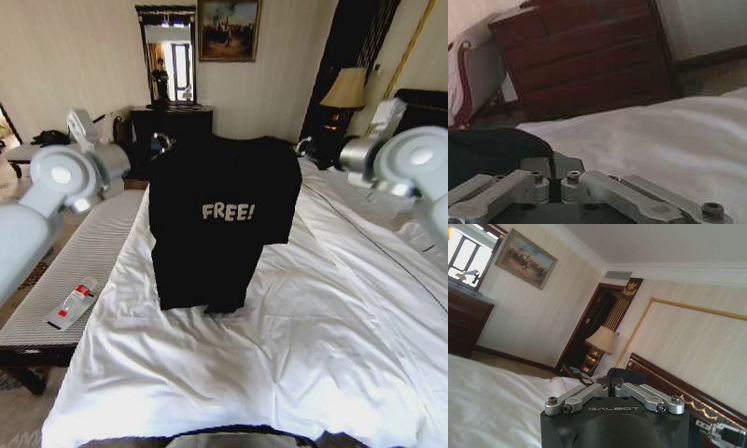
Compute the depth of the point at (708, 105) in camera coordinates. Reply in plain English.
The range from the camera to the point at (708, 105) is 1.49m.
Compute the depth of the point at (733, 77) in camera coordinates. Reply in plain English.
The range from the camera to the point at (733, 77) is 3.21m.
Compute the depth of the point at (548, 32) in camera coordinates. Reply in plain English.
The range from the camera to the point at (548, 32) is 3.03m.
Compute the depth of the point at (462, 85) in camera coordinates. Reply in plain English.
The range from the camera to the point at (462, 85) is 2.99m.
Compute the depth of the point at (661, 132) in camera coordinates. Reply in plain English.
The range from the camera to the point at (661, 132) is 1.41m.
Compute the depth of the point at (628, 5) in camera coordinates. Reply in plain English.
The range from the camera to the point at (628, 5) is 2.89m.
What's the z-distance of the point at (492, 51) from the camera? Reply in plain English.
From the viewpoint of this photo, the point at (492, 51) is 3.26m away.
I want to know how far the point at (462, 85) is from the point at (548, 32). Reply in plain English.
The direct distance between the point at (462, 85) and the point at (548, 32) works out to 0.70m.
